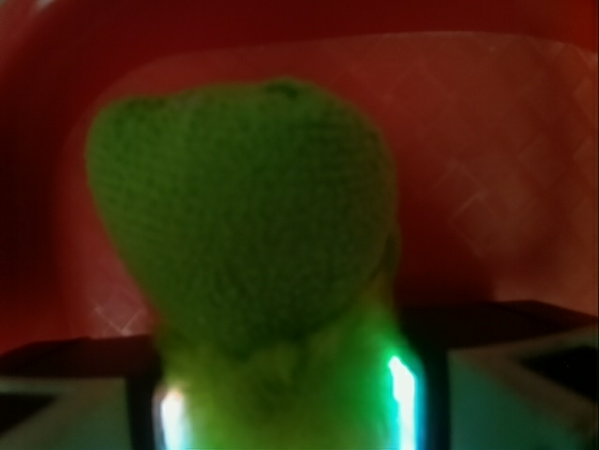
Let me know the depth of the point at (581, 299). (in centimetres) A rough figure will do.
about 6 centimetres
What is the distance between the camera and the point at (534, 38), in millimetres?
about 52 millimetres
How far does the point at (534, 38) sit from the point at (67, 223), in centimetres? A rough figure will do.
about 11 centimetres
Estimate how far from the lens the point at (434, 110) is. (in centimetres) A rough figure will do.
about 6 centimetres
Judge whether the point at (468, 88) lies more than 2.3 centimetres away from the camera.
yes
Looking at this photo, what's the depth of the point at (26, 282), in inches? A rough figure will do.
about 3 inches
